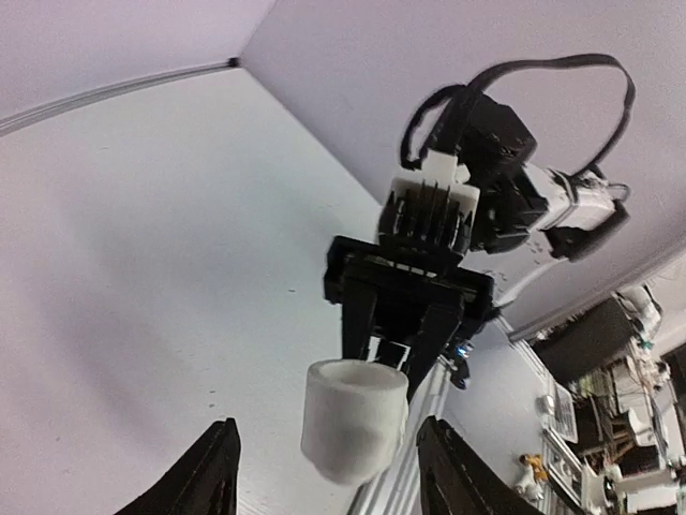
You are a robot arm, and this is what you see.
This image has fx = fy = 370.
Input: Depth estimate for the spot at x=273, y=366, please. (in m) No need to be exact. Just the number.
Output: 0.46
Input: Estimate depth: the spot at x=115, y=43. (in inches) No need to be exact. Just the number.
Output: 18
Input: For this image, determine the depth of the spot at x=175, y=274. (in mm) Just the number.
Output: 444
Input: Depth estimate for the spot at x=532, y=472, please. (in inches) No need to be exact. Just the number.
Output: 25
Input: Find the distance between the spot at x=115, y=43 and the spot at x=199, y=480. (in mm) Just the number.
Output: 657
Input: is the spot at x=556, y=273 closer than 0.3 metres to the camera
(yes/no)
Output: No
